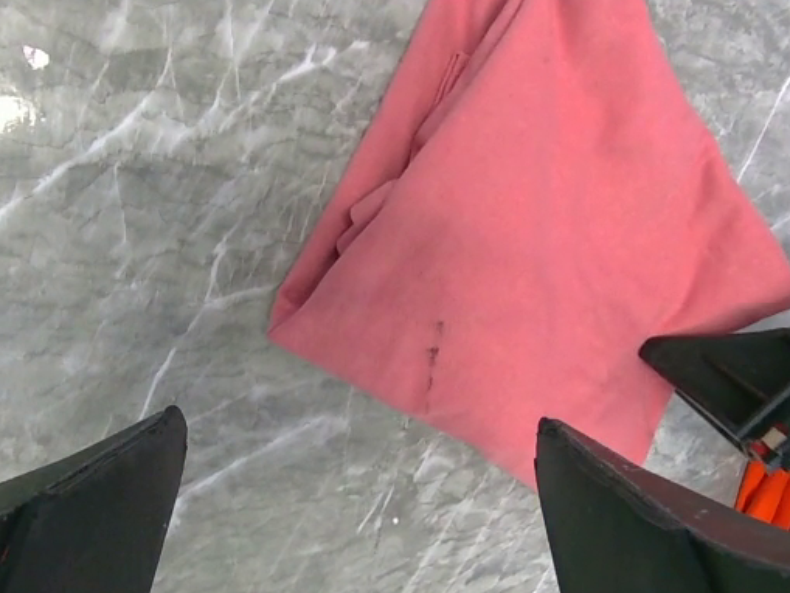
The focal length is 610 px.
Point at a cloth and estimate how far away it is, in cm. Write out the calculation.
Pixel: (537, 213)
Endpoints: (456, 436), (666, 60)
Size in the image = sqrt((666 - 456)**2 + (436 - 60)**2) = 431 px
Physical size ~ 21.9 cm
Distance = focal length * physical size / size in the image = 610 * 21.9 / 431 = 31.0 cm
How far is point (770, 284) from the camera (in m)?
0.38
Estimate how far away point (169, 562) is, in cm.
26.8
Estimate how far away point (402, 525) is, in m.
0.33
